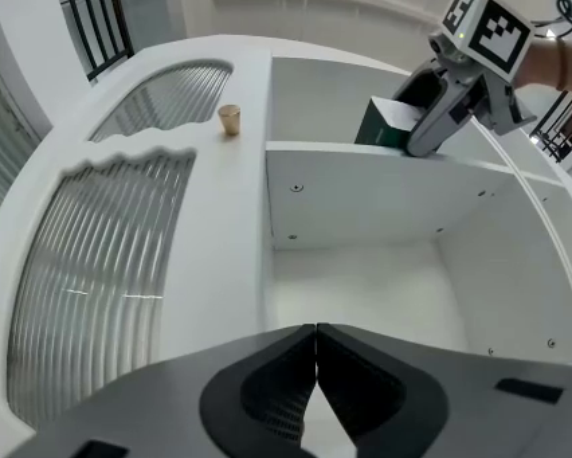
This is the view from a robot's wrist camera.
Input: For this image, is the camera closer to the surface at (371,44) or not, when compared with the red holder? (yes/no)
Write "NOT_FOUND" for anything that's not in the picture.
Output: NOT_FOUND
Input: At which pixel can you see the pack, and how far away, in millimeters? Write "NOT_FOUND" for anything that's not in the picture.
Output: (386,117), 191 mm
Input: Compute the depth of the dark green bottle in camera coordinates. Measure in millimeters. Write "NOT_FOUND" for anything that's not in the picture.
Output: NOT_FOUND
